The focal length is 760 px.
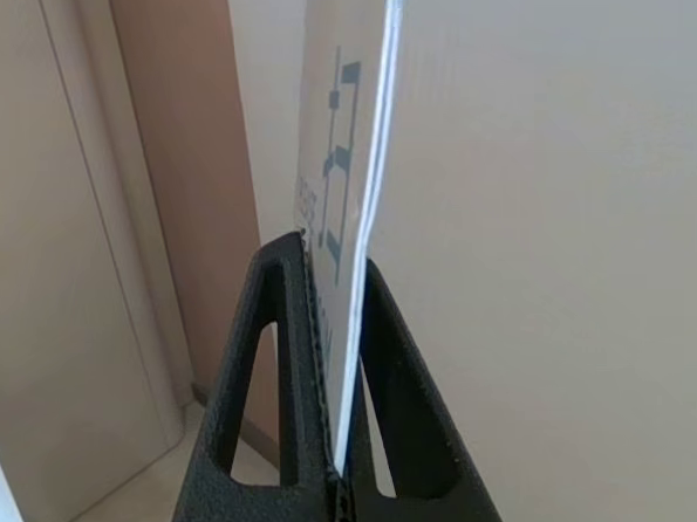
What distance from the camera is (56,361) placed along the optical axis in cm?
85.7

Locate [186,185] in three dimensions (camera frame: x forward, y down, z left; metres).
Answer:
(0.865, -0.087, 0.188)

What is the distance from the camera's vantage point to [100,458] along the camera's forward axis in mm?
977

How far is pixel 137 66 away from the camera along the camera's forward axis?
0.805m

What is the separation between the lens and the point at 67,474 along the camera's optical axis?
0.942 m

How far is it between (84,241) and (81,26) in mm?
233

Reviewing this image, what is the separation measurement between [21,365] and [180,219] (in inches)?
10.15

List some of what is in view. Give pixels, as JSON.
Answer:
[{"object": "sign", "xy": [357, 112]}]

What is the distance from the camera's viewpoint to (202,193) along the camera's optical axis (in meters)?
0.846

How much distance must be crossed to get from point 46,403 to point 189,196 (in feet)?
1.001

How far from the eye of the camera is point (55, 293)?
81.7 centimetres

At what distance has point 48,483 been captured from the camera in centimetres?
92.4

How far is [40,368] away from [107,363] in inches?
3.79

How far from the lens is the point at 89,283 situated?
0.852 m

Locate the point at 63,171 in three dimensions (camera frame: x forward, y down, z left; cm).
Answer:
(76.9, -9.4, 29.9)
